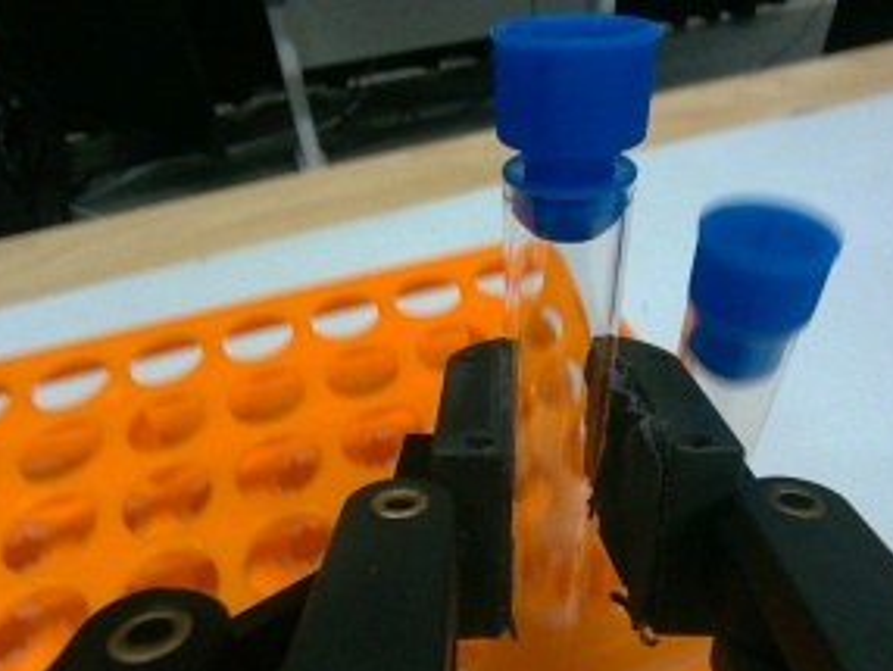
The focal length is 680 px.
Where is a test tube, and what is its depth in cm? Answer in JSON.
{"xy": [772, 241], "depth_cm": 7.9}
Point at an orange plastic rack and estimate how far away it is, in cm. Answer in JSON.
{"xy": [85, 472], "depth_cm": 14.4}
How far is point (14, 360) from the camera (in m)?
0.170
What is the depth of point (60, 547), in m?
0.132
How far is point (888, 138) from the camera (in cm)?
33.7
